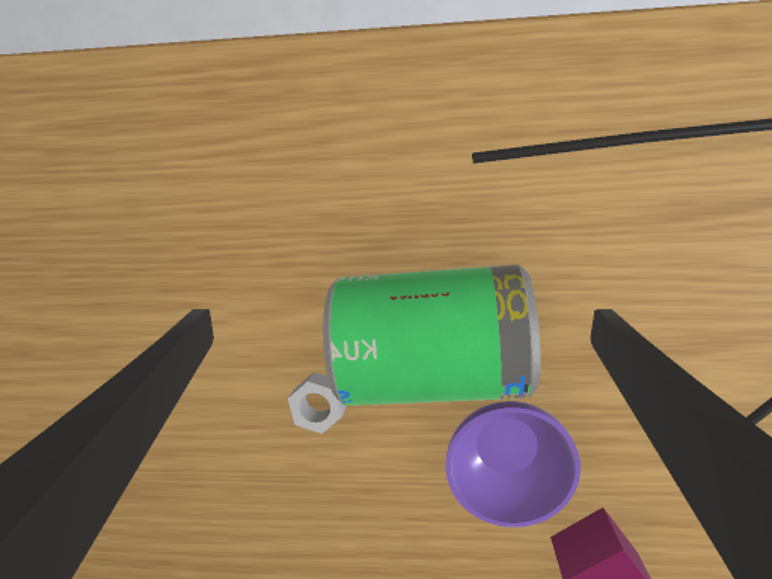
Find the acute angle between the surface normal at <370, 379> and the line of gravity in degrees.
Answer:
17
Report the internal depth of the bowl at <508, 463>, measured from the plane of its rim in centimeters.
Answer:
2.8
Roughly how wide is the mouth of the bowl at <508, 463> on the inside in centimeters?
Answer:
7.4
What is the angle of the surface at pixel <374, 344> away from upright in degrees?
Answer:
77
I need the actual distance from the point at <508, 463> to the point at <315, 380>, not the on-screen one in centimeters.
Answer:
13.9
